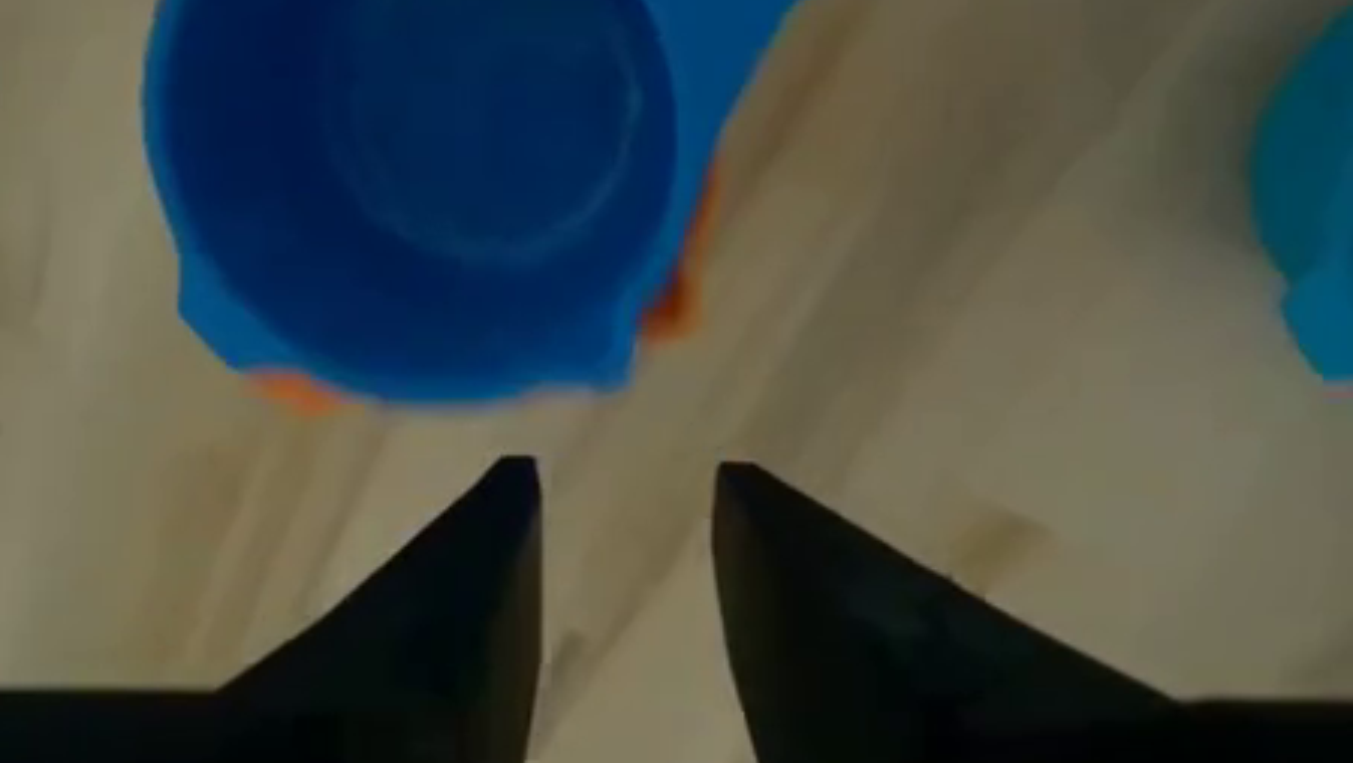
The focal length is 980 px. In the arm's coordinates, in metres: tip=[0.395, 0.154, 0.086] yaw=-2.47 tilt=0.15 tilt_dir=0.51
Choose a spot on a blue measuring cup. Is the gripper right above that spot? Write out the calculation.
Blue measuring cup: at (417, 113)
Going straight down, the gripper lands at: (680, 293)
Offset right in the picture ≈ -0.044 m
Offset up in the picture ≈ 0.038 m
Picture right, in the arm's axes = (cos(yaw), sin(yaw)) = (cos(-2.47), sin(-2.47)) = (-0.783, -0.622)
Picture up, in the arm's axes = (-sin(yaw), cos(yaw)) = (0.622, -0.783)
Move = offset right * picture right + offset up * picture up = -0.044 * (-0.783, -0.622) + 0.038 * (0.622, -0.783) = (0.058, -0.002) m
New position = tip + move = (0.395, 0.154) + (0.058, -0.002) = (0.453, 0.152) m
Distance to move = sqrt(0.058^2 + (-0.002)^2) = 0.058 m
Lined up (within 0.02 m)? 0.058 >= 0.02, so no
